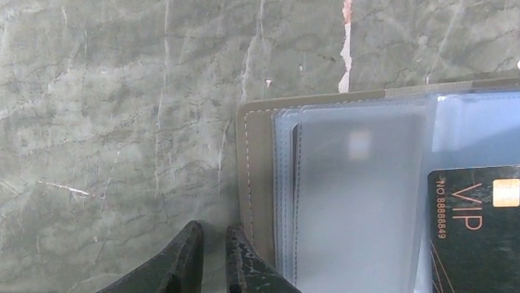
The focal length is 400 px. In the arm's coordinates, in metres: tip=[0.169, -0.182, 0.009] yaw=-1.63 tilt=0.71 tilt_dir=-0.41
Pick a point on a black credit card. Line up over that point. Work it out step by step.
Black credit card: pixel (513, 212)
Going straight down, the gripper lands at: (210, 224)
Error right in the image ≈ 0.108 m
Error up in the image ≈ 0.007 m
Image right, in the arm's axes = (cos(yaw), sin(yaw)) = (cos(-1.63), sin(-1.63)) = (-0.059, -0.998)
Image up, in the arm's axes = (-sin(yaw), cos(yaw)) = (0.998, -0.059)
Move = error right * image right + error up * image up = 0.108 * (-0.059, -0.998) + 0.007 * (0.998, -0.059) = (0.001, -0.108) m
Goal = tip + move = (0.169, -0.182) + (0.001, -0.108) = (0.170, -0.290) m
Distance to move = sqrt(0.001^2 + (-0.108)^2) = 0.108 m
Lined up before the move (within 0.02 m)? 0.108 >= 0.02, so no
